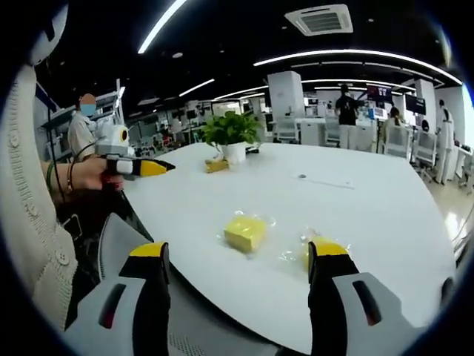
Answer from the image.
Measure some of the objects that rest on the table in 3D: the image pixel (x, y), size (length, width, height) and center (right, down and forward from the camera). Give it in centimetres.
1. yellow wrapped block: [245, 234], [8.3, 7.5, 4.2], [2.4, 14.5, 37.4] cm

